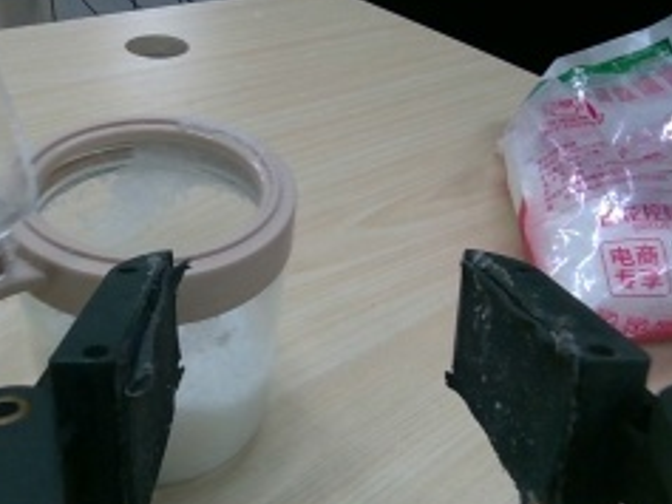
Q1. What depth does the camera see the surface at 551,457 at?
A1. 80 mm

Q2. Depth of the jar located at 228,372 from the viewer?
A2. 171 mm

Q3. Compute the depth of the surface at 154,142 in camera coordinates.
A3. 191 mm

Q4. Camera-to-surface at 316,298 range?
A4. 274 mm

Q5. Please identify which of the surface at 12,287 and the surface at 429,83 is nearest the camera.
A5. the surface at 12,287

Q6. Say the depth of the surface at 276,106.
A6. 419 mm

